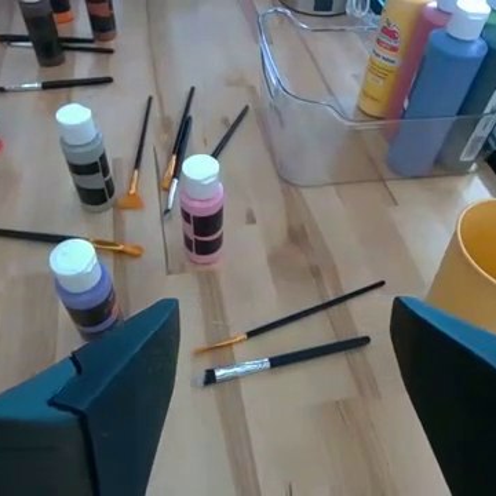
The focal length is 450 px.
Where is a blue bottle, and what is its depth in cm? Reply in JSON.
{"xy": [453, 55], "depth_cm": 36.6}
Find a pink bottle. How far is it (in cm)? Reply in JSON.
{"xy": [203, 197], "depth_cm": 32.6}
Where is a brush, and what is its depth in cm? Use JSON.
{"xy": [221, 374], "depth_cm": 32.5}
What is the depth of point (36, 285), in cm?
36.6
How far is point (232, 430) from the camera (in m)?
0.306
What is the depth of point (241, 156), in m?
0.477
